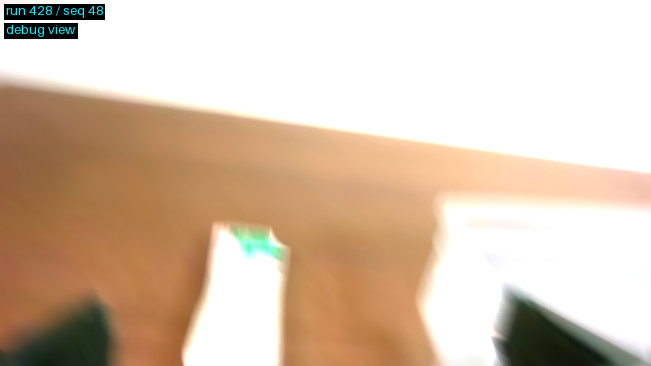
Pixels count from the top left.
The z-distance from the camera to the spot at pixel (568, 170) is 0.617 metres.
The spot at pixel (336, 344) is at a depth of 0.298 metres.
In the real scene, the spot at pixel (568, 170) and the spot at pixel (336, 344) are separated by 0.501 metres, point to point.
